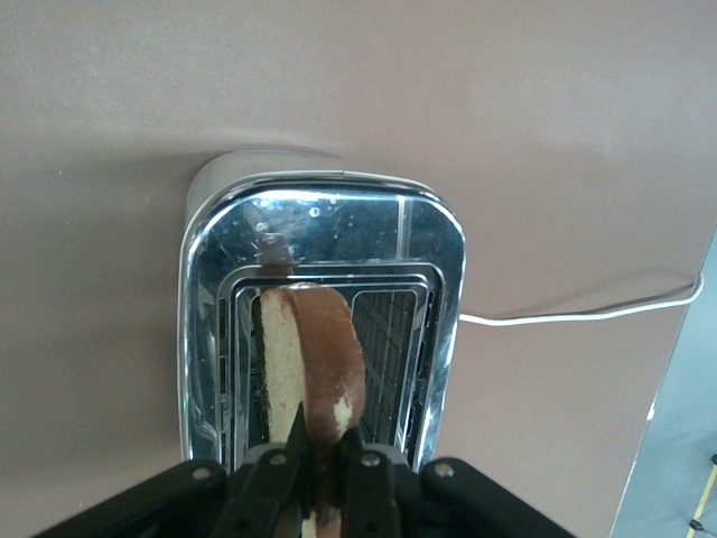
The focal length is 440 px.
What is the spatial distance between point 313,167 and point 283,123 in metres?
0.043

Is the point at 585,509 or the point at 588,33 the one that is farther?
the point at 585,509

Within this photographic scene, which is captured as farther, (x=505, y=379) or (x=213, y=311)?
(x=505, y=379)

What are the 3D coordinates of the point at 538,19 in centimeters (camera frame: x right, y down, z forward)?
(17.0, -24.1, 41.1)

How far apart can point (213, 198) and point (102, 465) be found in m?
0.347

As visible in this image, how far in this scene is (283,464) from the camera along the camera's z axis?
118 mm

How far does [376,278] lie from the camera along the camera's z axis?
22.4 cm

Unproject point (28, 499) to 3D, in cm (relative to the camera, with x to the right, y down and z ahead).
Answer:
(-30.0, 20.6, 38.9)

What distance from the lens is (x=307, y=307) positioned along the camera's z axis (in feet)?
0.515

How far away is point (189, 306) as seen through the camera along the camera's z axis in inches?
7.87

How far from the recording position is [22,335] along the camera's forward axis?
346 millimetres

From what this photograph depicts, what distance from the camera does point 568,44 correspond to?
1.411 ft

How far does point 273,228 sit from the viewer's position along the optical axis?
0.653ft

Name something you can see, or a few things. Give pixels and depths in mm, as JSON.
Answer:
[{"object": "bread", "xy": [308, 359], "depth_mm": 145}]

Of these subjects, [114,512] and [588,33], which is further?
[588,33]

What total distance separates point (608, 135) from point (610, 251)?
0.144m

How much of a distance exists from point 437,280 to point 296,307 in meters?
0.105

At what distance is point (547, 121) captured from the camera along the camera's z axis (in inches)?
17.70
